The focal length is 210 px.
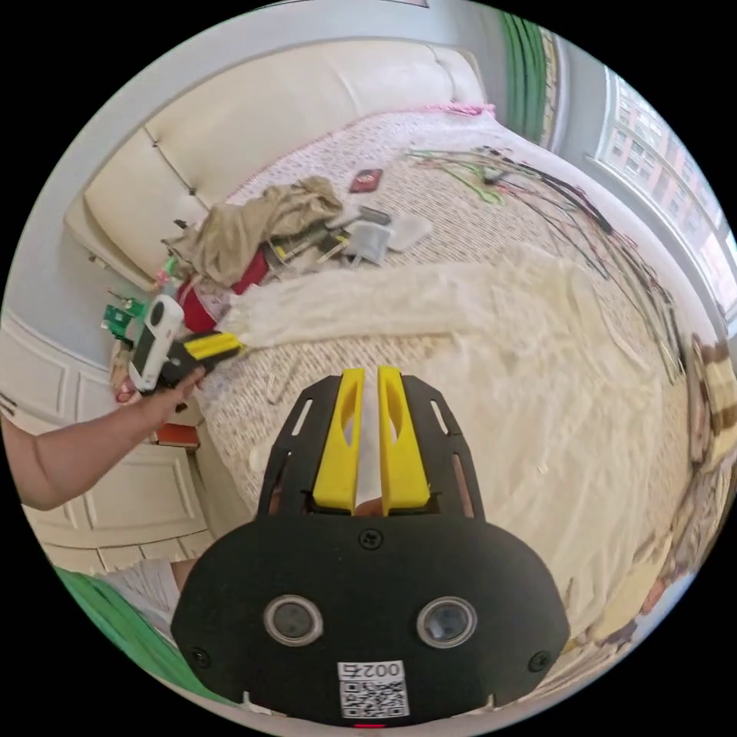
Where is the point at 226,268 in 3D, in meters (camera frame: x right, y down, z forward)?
(-0.327, -0.238, 0.388)

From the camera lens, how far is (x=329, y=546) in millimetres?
43

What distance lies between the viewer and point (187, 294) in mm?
398

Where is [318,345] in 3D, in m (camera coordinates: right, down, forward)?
(-0.096, -0.051, 0.384)

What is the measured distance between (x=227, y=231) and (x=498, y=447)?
2.215 ft

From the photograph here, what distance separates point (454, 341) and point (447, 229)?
32.0 cm

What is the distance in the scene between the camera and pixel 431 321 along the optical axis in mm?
364

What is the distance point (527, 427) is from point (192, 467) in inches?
68.37

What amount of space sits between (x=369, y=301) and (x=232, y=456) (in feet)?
1.34

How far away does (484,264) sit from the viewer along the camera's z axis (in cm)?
39.2

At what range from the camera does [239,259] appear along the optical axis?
386 mm

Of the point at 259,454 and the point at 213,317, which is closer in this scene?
the point at 259,454

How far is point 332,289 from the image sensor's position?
1.370 feet

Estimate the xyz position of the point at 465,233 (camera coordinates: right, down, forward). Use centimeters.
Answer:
(22.8, -33.6, 42.5)

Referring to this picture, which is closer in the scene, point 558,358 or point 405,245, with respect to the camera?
point 558,358

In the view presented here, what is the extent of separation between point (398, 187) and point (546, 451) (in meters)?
0.76

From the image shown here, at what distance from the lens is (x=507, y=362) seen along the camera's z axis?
0.30 m

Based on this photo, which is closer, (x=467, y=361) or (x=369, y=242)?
(x=467, y=361)

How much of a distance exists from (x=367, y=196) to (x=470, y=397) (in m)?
0.63

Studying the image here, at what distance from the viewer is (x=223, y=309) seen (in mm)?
420

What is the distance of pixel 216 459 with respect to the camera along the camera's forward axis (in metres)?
1.06
